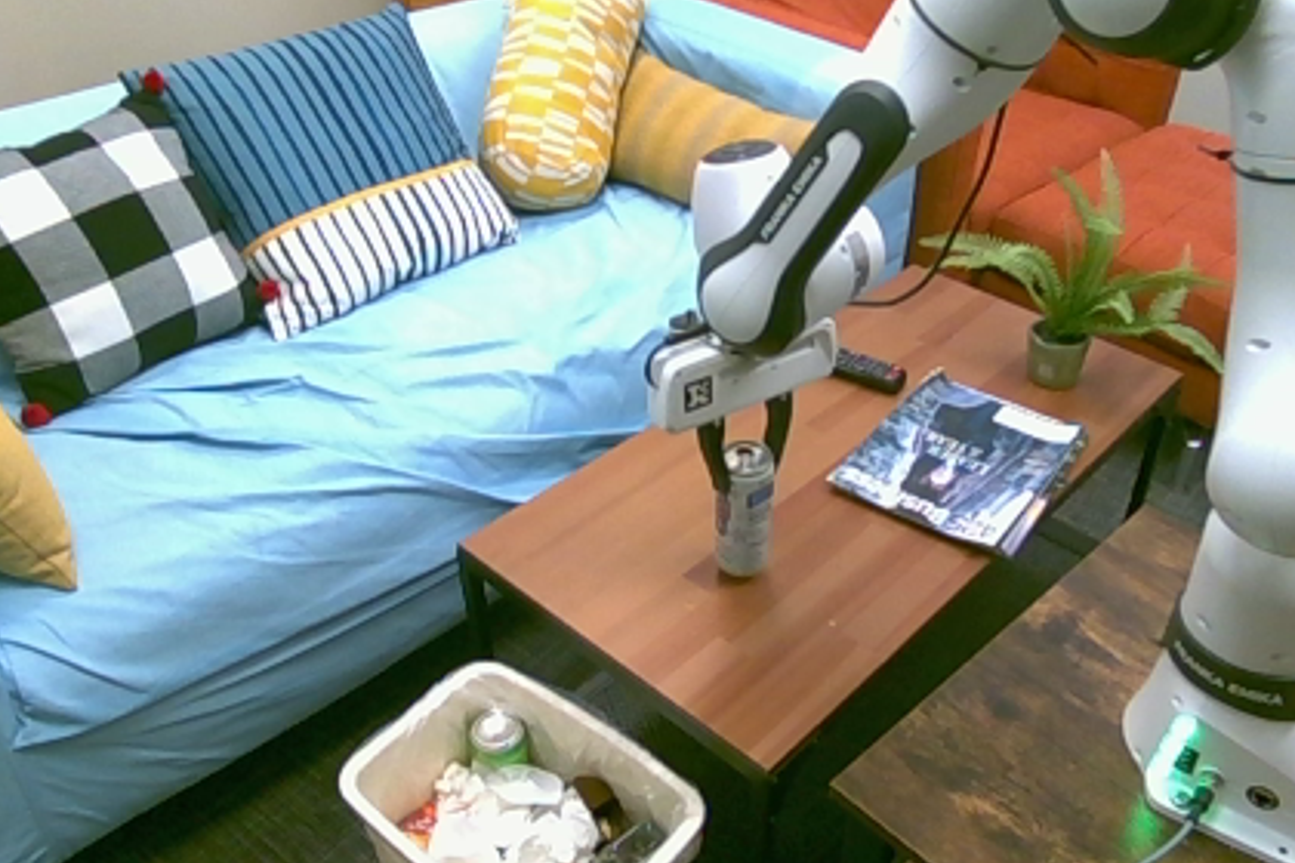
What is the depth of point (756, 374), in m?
1.158
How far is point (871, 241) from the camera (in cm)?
101.7
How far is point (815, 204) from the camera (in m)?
0.893
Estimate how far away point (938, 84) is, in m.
0.836
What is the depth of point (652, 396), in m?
1.131
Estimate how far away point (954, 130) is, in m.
0.861
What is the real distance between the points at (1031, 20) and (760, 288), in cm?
27.4
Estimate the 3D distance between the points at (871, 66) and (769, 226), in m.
0.138
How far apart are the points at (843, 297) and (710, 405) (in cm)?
19.8
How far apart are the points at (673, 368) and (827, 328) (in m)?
0.167
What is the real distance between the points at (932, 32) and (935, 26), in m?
0.004
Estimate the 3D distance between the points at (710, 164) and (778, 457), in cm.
33.0
